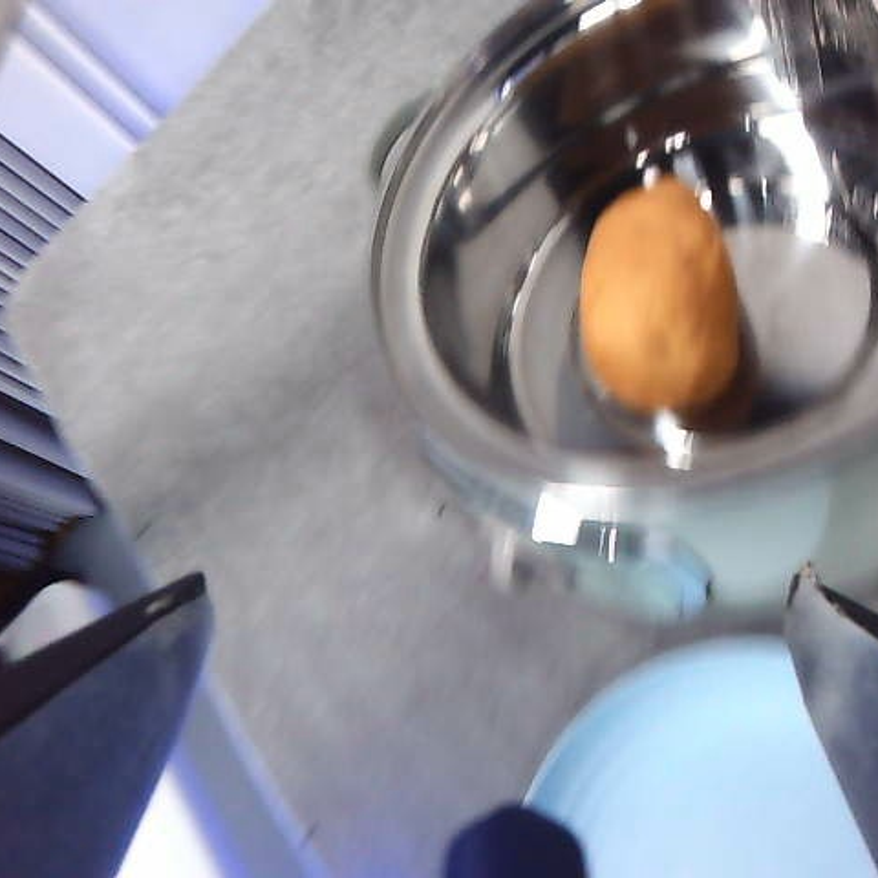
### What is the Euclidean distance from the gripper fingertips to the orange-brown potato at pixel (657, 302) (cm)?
My estimate: 19.3 centimetres.

